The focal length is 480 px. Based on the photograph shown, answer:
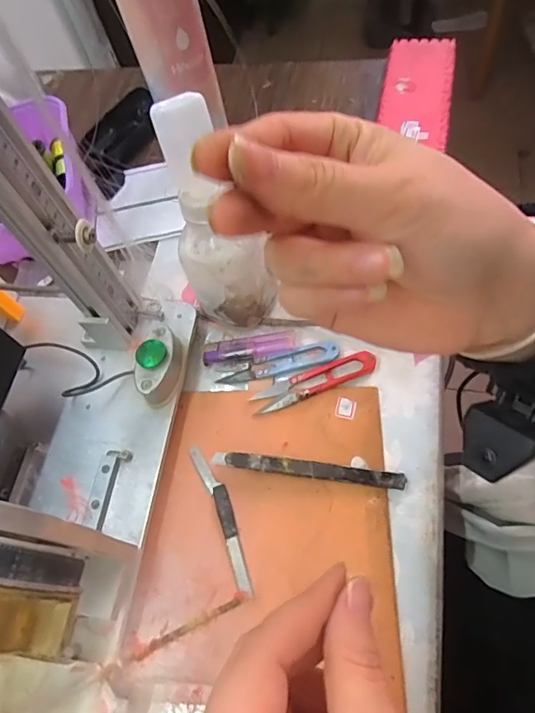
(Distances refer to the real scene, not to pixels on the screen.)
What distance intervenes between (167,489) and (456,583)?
31.0 centimetres

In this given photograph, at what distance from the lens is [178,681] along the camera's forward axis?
0.985 feet

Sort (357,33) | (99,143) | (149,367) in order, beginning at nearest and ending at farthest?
1. (149,367)
2. (99,143)
3. (357,33)

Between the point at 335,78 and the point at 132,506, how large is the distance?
0.49 meters

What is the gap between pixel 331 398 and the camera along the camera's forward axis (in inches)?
14.80

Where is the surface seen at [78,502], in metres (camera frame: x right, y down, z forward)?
(-0.133, 0.103, 0.342)

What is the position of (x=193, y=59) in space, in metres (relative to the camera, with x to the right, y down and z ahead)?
(-0.064, -0.256, 0.417)

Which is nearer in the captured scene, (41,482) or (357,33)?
(41,482)

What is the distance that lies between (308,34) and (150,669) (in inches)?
73.98

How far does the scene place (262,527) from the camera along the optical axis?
341 mm

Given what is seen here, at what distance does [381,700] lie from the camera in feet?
0.48

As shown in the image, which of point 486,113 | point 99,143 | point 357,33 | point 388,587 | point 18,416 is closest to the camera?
point 388,587

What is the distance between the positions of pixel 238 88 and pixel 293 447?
0.45 meters

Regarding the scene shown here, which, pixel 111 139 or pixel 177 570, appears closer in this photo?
pixel 177 570

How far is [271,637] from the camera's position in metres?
0.15

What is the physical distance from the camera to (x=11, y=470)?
362mm

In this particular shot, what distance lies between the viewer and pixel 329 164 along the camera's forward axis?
0.15 metres

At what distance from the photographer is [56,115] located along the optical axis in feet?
1.70

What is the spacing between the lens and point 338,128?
17.7cm

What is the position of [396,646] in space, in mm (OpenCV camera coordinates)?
(79, 178, 297)

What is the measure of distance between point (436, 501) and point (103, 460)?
0.782 feet

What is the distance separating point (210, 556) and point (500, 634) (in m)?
0.31

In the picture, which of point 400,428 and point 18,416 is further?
point 18,416
